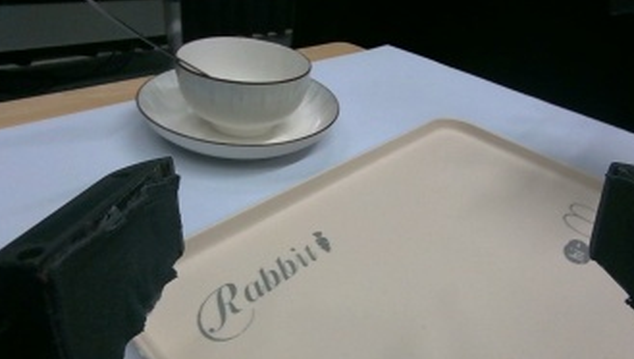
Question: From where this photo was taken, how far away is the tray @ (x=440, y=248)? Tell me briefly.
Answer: Around 29.1 cm.

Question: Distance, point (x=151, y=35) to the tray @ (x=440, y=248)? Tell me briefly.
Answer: Around 180.5 cm.

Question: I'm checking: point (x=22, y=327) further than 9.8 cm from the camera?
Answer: no

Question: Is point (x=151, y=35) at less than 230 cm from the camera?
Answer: yes

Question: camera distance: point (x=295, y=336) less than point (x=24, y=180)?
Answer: yes

